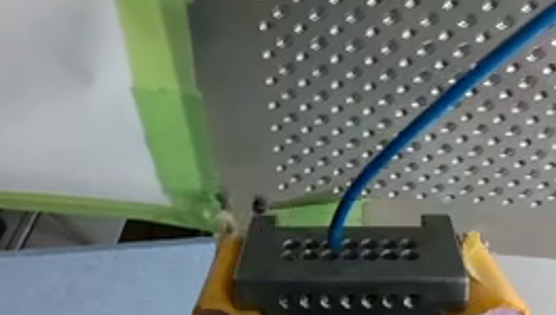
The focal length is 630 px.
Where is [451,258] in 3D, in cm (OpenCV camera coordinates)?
(3.1, 1.8, 11.1)

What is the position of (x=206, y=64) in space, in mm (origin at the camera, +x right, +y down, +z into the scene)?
(-43, -56, 388)

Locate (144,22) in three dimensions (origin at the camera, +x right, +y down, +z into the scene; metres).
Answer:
(-0.075, -0.077, 0.371)

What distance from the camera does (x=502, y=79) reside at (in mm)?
358

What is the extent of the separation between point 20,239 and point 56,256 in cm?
61.3

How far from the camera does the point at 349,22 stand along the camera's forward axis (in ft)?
1.137

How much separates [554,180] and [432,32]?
0.491ft

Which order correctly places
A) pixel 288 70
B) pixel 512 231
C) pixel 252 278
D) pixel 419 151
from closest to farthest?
pixel 252 278, pixel 288 70, pixel 419 151, pixel 512 231

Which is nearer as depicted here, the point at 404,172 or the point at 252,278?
the point at 252,278

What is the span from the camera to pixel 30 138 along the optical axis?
472mm

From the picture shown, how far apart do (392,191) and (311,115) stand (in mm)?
89

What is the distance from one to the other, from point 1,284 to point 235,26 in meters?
0.312

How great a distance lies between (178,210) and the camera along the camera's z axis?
51.0 cm

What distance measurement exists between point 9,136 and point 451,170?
1.025ft

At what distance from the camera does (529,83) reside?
0.359 metres

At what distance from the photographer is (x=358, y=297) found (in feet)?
0.358

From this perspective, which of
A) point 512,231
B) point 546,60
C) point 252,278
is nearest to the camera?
point 252,278

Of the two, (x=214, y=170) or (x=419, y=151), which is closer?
(x=419, y=151)

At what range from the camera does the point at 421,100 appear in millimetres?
382

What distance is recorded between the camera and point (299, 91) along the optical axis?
15.39 inches

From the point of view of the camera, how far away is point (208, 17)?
36.2 centimetres

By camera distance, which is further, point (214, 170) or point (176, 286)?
point (176, 286)

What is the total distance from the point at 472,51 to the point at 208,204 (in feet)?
0.767
